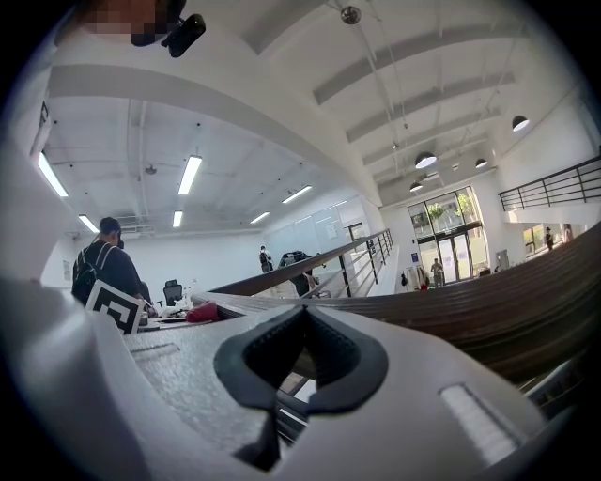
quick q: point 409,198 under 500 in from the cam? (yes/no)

Yes

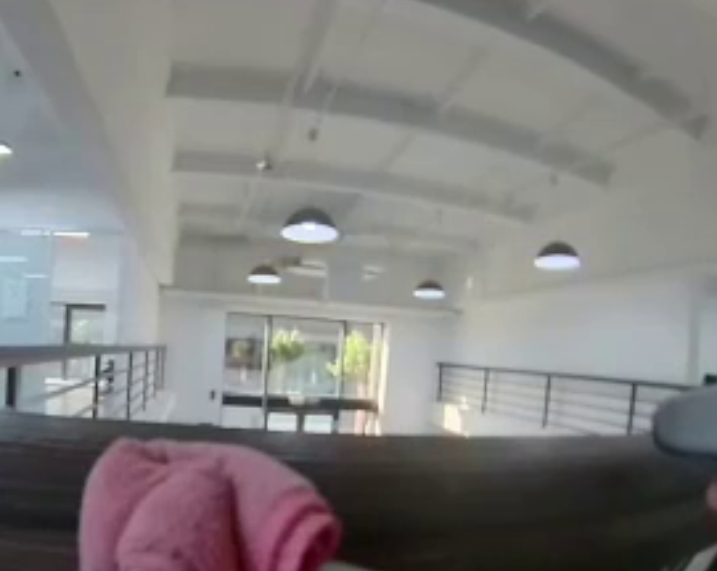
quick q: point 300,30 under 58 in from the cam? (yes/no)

No

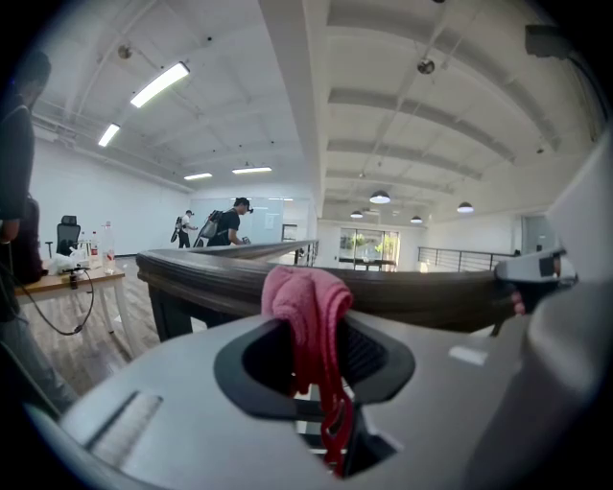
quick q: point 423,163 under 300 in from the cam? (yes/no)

Yes

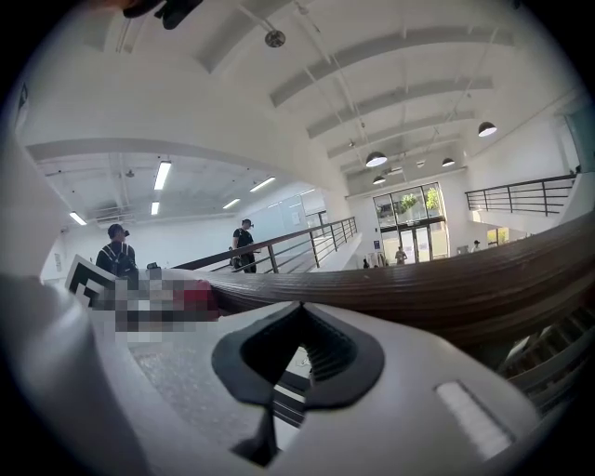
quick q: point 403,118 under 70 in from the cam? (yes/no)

No

